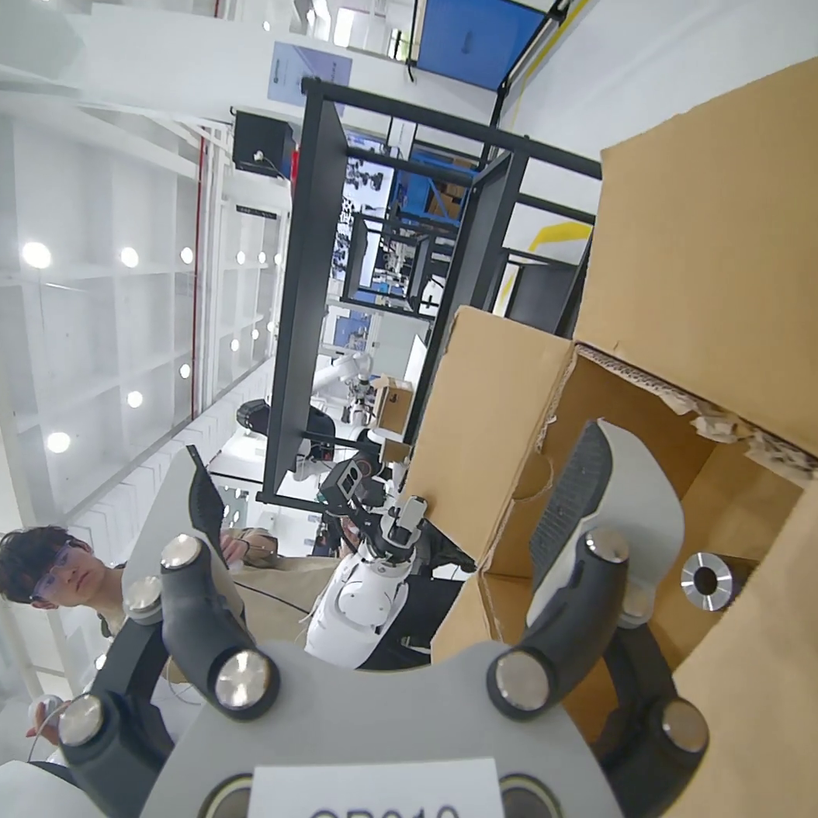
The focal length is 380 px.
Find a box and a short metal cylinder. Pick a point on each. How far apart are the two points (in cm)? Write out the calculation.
Box: pixel (393, 400), depth ≈ 173.7 cm
Short metal cylinder: pixel (713, 580), depth ≈ 23.9 cm
Offset across the image ≈ 29.3 cm
Depth offset = 173.7 - 23.9 = 149.8 cm
Distance = √(offset across the image² + depth offset²) = √(29.3² + 149.8²) = 152.6 cm
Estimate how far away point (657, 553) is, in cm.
7.6
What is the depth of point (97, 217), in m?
3.256
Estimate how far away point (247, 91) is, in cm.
237.2
